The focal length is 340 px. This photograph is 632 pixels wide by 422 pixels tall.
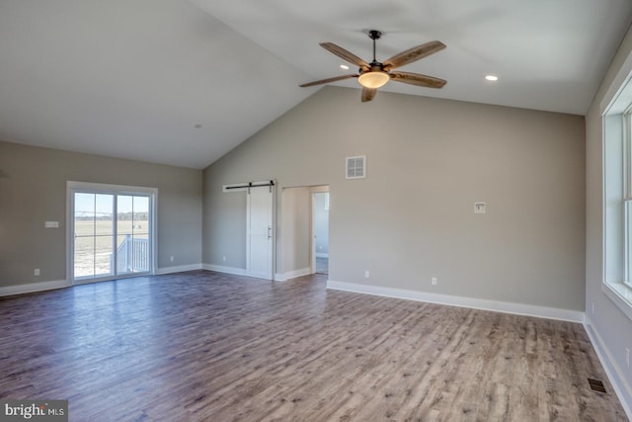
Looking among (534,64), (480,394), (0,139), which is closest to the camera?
(480,394)

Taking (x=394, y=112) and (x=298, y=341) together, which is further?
(x=394, y=112)

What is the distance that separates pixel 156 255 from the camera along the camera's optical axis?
8250 millimetres

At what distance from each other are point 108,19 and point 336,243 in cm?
489

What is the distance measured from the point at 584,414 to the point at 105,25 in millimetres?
6102

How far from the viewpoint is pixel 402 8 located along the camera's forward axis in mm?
2924

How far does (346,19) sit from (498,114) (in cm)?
300

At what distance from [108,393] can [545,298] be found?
538 cm

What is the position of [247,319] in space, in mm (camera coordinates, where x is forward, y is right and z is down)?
(4699, -962, 1523)

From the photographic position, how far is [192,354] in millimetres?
3512

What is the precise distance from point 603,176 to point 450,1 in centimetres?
226

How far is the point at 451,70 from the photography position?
3992 millimetres

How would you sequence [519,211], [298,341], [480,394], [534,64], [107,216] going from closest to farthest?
[480,394] < [534,64] < [298,341] < [519,211] < [107,216]

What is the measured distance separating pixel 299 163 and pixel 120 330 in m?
4.45

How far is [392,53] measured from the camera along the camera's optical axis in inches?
159

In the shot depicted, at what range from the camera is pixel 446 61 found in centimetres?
375

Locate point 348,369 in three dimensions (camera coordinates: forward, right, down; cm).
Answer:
(318, 30, 150)

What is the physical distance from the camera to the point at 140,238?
320 inches

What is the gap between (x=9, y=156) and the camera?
20.0 feet

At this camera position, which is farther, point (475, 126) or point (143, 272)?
point (143, 272)

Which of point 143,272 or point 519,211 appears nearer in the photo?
point 519,211

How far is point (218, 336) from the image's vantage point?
13.2ft

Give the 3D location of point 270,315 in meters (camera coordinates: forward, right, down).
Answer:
(4.88, -0.67, 1.52)
